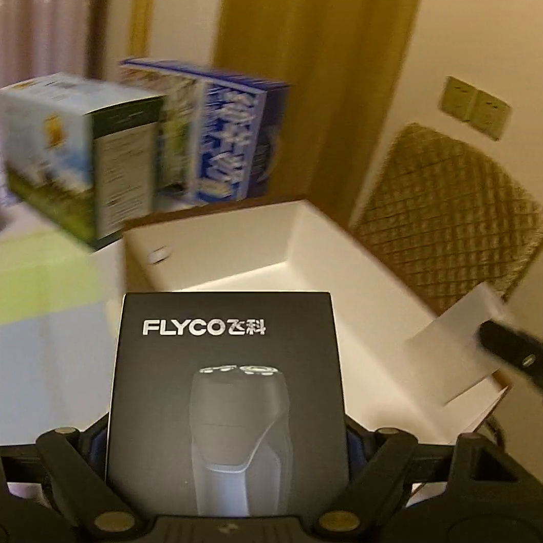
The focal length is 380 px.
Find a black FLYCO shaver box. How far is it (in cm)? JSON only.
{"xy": [227, 409], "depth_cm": 10.6}
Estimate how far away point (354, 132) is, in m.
0.809
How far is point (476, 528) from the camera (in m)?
0.049
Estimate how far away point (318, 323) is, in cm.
12.1
